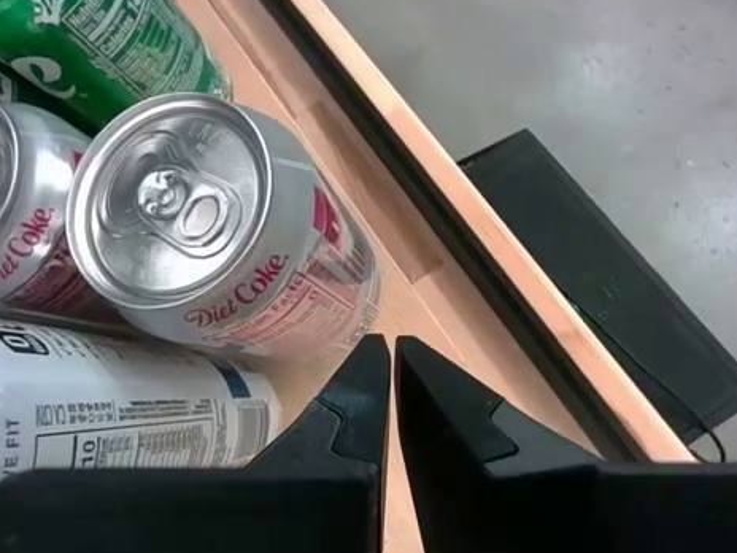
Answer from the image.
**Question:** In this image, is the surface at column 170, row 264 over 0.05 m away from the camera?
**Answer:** yes

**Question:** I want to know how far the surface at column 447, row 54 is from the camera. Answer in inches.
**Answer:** Around 54.2 in.

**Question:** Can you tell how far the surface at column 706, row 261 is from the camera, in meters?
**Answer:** Depth: 1.137 m.

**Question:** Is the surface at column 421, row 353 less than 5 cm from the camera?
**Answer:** no

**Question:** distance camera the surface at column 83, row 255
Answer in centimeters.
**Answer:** Depth: 12.2 cm.

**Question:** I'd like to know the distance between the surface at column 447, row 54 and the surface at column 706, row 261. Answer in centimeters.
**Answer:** Approximately 80.4 cm.

